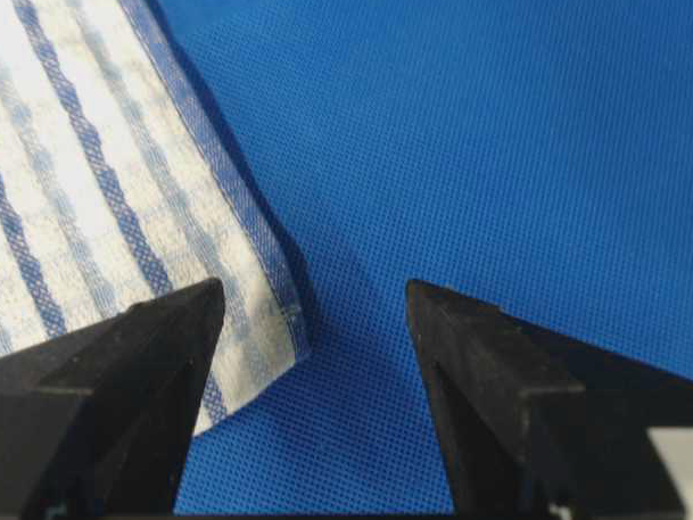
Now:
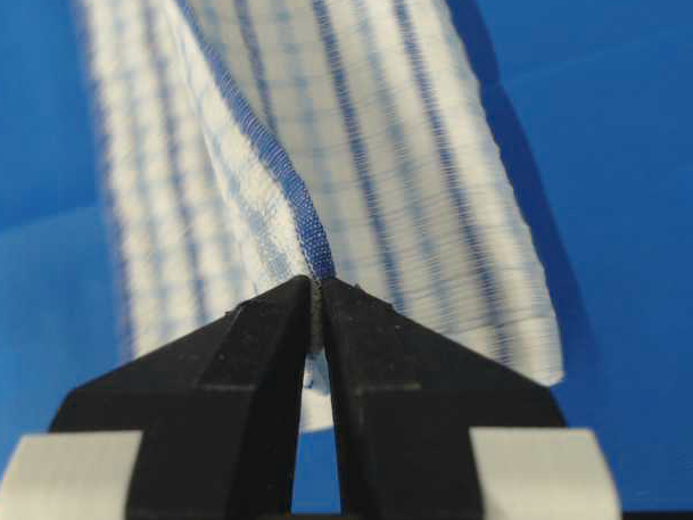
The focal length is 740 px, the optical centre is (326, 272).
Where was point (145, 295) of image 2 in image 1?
out of view
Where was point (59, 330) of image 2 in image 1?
out of view
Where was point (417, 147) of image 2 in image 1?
out of view
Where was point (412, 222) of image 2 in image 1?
out of view
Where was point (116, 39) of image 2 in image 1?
out of view
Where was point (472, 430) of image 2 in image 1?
on the gripper
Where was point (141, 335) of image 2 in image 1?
out of view
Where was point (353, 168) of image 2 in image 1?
out of view
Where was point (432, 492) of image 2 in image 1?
on the gripper
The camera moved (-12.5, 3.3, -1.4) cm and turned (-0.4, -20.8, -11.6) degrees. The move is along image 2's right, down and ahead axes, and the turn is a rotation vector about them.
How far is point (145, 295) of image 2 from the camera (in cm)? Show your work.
Match in image 1: out of view, so can't triangulate
Estimated depth ≈ 25.2 cm
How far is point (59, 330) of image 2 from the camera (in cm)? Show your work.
Match in image 1: out of view, so can't triangulate
Estimated depth ≈ 25.8 cm
